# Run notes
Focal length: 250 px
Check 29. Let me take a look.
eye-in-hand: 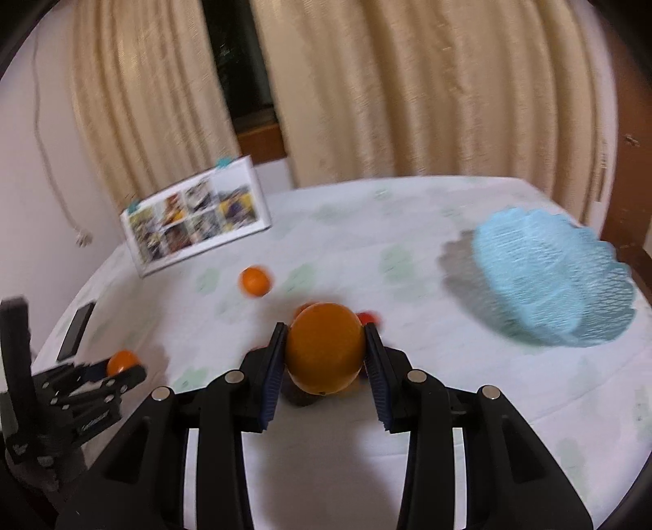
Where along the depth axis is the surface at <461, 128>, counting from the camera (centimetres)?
52.5 cm
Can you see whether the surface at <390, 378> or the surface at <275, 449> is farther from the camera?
the surface at <275, 449>
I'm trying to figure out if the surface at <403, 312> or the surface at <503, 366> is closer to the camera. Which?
the surface at <503, 366>
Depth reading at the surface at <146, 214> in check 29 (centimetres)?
39.1 cm
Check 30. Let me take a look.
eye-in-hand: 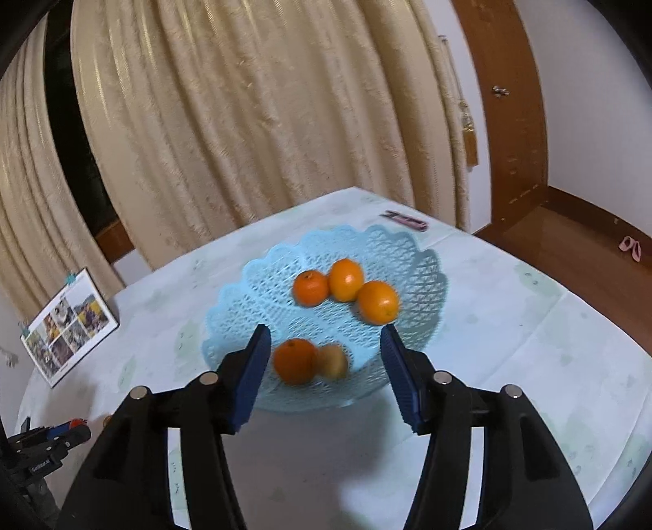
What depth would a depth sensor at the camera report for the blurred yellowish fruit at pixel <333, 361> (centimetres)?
17.2 cm
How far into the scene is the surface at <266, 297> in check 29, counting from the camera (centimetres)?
30.1 cm
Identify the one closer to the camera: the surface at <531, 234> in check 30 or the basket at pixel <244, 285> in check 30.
the basket at pixel <244, 285> in check 30
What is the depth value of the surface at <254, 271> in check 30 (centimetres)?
27.5 cm
